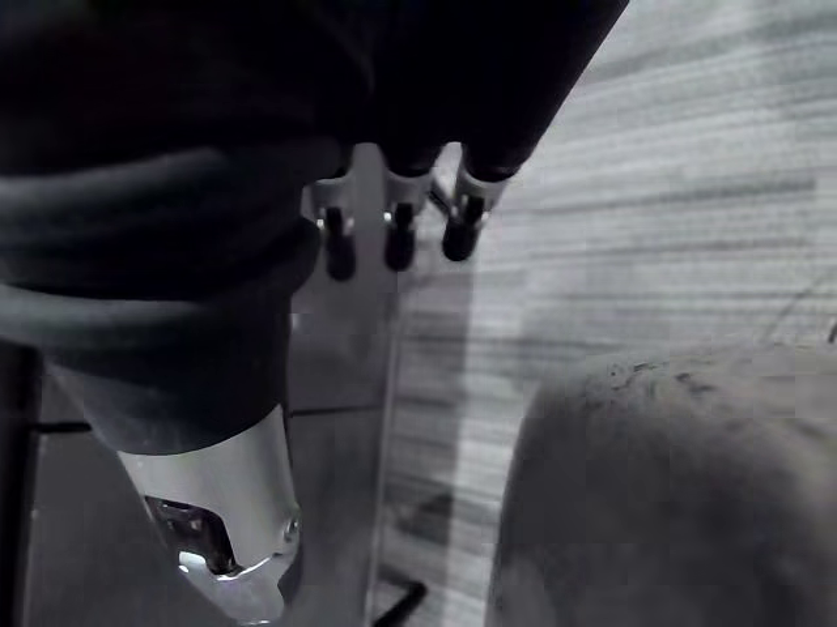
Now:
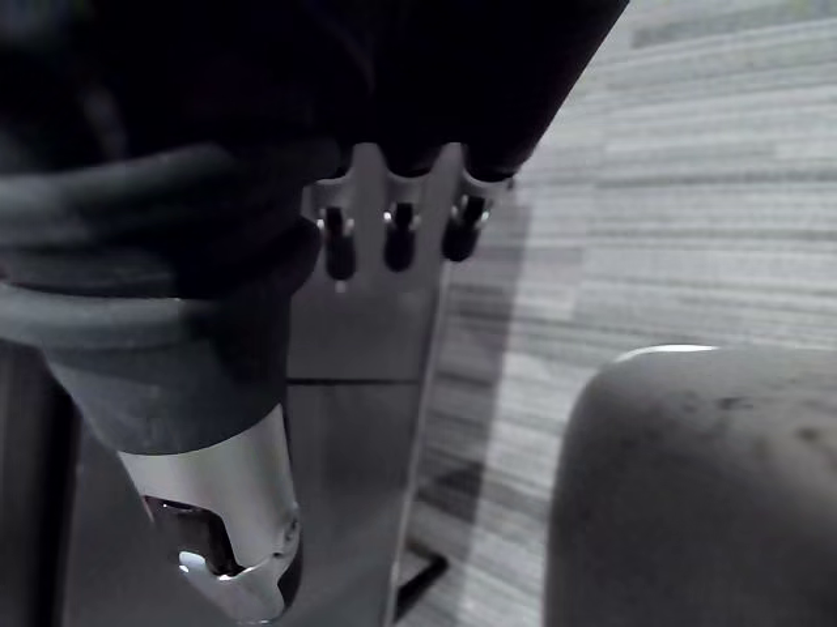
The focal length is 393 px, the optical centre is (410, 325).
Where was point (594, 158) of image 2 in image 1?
[529, 188]
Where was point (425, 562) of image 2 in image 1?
[403, 590]
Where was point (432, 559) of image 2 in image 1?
[410, 587]
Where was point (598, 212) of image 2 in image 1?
[537, 236]
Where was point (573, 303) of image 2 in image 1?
[521, 322]
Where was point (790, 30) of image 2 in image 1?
[688, 67]
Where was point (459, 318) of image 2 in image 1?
[418, 343]
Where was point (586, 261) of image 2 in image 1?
[530, 282]
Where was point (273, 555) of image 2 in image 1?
on the gripper
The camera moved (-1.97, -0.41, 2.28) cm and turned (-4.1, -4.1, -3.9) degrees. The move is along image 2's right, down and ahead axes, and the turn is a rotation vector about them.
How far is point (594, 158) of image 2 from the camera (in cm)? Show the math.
Match in image 1: (529, 188)
Lens distortion: small
Without the rotation = (529, 188) rotated by (4.1, 4.1, 3.9) degrees = (575, 161)
Parallax in x = 575 - 594 = -19 px
Pixels from centre = 575 - 410 = 165 px
Depth = (focal length · move right - pixels from centre · move ahead) / parallax = (393 · (-1.97) - 165 · 2.28) / (-19) = (-774.21 - 376.2) / (-19) = -1150.41 / (-19) = 60.5 cm
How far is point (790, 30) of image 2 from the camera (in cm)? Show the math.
Match in image 1: (688, 67)
Lens distortion: too large to triangulate
Depth by eye ≈ 47.8 cm
